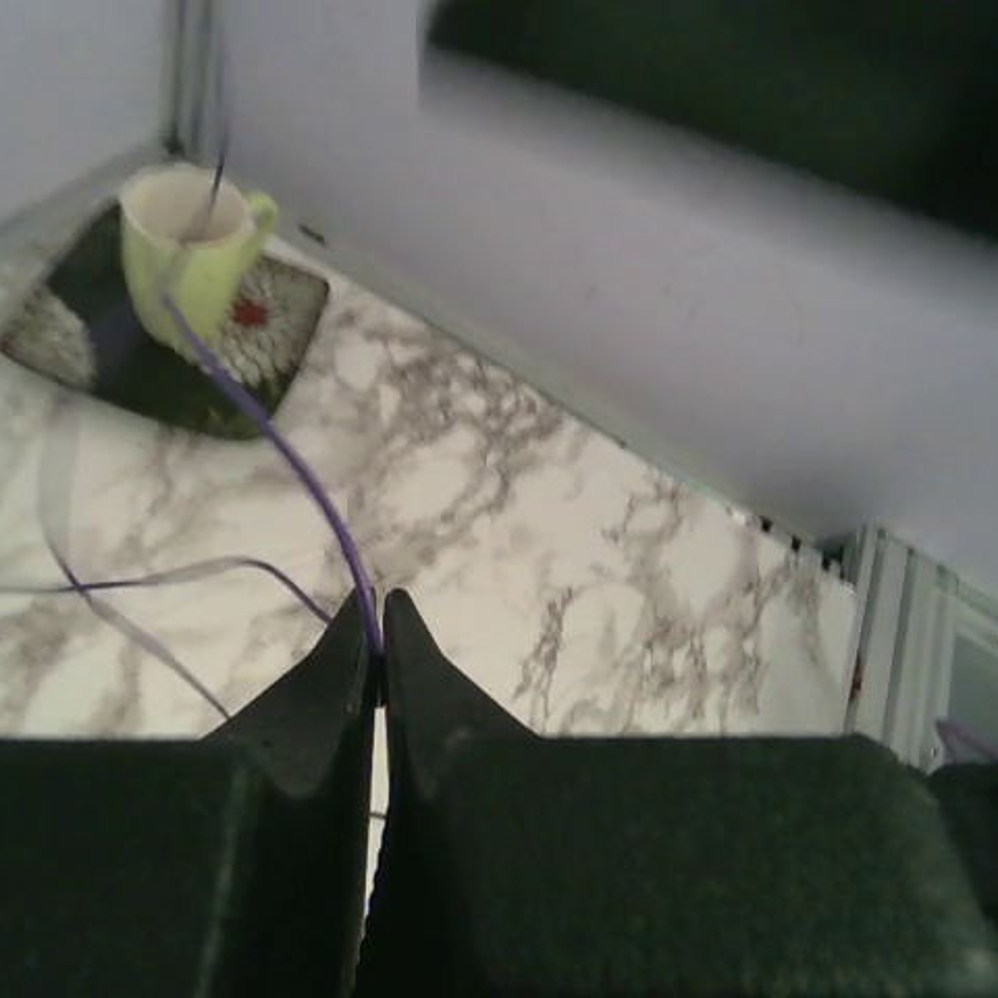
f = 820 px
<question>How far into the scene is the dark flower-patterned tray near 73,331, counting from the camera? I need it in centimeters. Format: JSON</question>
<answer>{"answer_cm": 58.6}</answer>
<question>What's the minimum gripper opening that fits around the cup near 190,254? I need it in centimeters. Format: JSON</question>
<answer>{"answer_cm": 8.4}</answer>
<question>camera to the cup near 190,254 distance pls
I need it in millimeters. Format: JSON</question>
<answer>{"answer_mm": 518}</answer>
